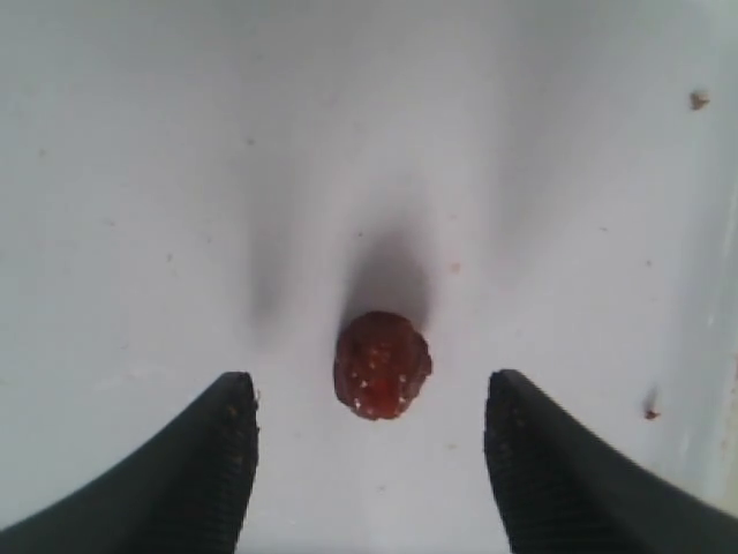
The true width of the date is 22 millimeters.
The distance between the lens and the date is 123 millimeters.
